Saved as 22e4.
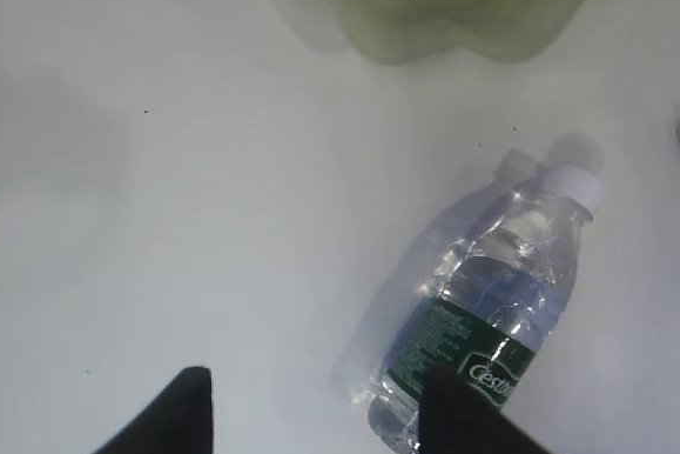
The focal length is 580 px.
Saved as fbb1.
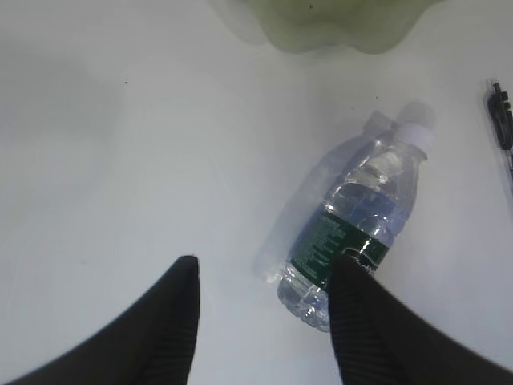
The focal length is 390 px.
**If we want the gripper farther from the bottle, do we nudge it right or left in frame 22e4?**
Left.

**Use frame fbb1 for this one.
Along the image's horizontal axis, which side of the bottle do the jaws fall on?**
Left.

